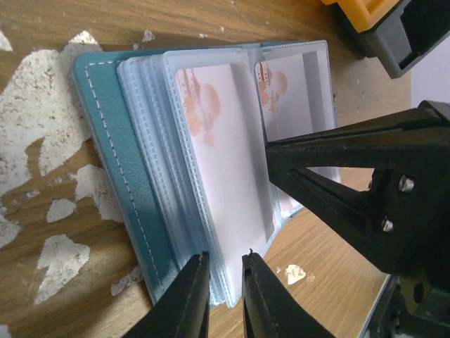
> What about the orange bin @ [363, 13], within 80mm of the jaw tips? Format: JSON
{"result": false}
